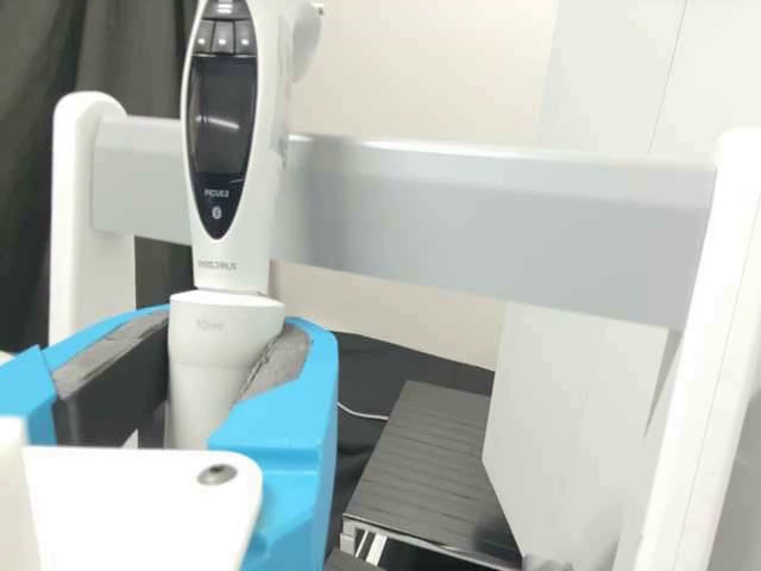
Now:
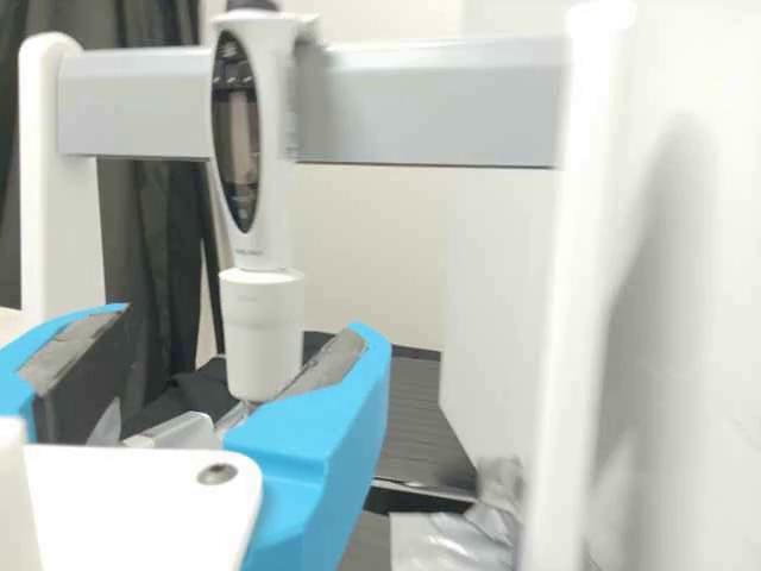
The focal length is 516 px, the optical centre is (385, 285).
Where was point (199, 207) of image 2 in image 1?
hidden
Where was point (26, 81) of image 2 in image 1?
[59, 145]
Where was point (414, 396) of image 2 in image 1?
[453, 436]
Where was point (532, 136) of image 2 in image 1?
[651, 286]
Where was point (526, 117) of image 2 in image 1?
[645, 262]
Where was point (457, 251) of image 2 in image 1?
[515, 305]
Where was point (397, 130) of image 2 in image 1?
[477, 254]
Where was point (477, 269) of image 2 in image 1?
[539, 335]
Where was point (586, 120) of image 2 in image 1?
[730, 283]
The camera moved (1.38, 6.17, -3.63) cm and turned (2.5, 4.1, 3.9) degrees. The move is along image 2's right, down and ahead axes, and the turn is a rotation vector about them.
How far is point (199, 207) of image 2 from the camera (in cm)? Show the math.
Match in image 1: hidden, so can't triangulate
Depth ≈ 120.5 cm
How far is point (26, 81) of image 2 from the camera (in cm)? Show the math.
Match in image 1: (59, 145)
Lens distortion: small
Without the rotation = (59, 145) rotated by (-2.5, -4.1, -3.9) degrees = (0, 187)
Parallax in y = 187 - 81 = 106 px
Pixels from centre = 187 - 285 = -98 px
Depth = (focal length × move down - pixels from centre × move ahead) / parallax = (516 × 6.17 - (-98) × (-3.63)) / 106 = (3183.72 - 355.74) / 106 = 2827.98 / 106 = 26.7 cm
